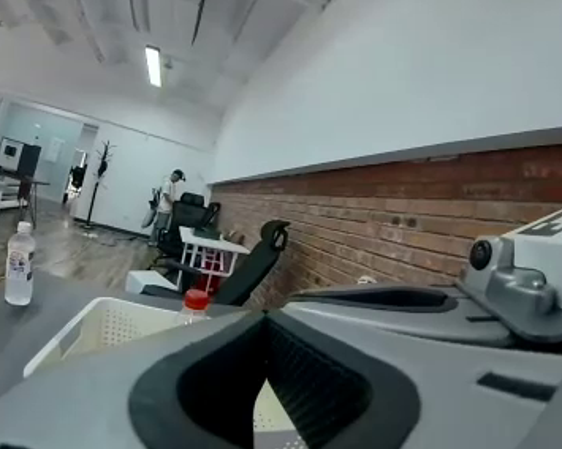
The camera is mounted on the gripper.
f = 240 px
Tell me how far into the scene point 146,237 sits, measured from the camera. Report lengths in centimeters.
454.0 centimeters

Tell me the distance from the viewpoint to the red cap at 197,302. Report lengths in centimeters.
31.0 centimeters

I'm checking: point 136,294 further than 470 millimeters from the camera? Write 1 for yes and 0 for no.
1

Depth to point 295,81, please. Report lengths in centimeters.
167.7 centimeters

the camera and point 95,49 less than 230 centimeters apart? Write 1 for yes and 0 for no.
0

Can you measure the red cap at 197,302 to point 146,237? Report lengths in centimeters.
500.0 centimeters

